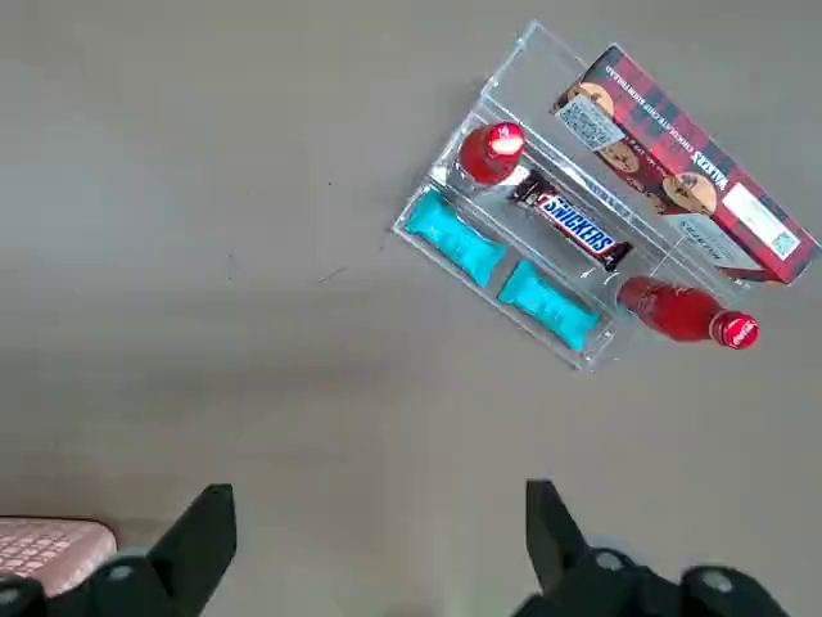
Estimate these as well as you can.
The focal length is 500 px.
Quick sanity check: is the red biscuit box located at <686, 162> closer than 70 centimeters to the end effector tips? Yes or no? Yes.
